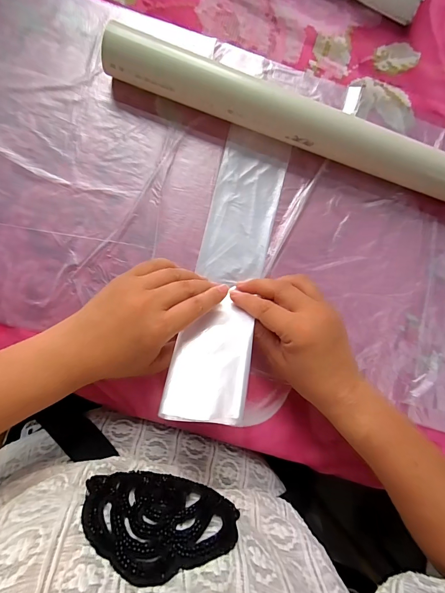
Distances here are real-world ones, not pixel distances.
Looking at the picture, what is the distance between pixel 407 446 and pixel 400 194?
235mm

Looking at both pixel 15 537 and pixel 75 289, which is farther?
pixel 75 289

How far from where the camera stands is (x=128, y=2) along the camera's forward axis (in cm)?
29.3

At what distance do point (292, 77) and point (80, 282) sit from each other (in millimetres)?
283

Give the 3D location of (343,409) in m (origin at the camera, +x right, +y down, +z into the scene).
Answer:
(0.095, 0.089, 0.251)

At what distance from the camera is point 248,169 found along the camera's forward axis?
0.307 m

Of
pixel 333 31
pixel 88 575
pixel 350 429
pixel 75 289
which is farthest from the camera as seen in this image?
pixel 333 31

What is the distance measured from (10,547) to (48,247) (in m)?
0.214

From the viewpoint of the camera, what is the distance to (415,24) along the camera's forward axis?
330 millimetres

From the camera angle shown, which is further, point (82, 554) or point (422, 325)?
point (422, 325)

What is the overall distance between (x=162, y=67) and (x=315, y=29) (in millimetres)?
168

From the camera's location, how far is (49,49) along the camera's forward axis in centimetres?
28.7

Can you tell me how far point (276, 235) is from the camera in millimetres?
309

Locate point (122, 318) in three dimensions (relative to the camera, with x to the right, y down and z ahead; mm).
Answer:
(-72, 16, 231)

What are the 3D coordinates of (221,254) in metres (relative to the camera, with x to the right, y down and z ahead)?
(-0.001, -0.040, 0.302)

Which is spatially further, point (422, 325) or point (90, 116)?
point (422, 325)

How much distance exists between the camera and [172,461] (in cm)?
29.1

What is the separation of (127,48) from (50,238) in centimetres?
16.8

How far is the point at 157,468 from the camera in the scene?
0.884 ft

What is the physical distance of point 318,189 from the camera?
316 millimetres

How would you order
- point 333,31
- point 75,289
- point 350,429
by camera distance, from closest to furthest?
1. point 350,429
2. point 75,289
3. point 333,31

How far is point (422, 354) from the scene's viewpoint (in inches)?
12.71

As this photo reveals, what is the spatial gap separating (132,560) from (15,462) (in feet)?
0.617
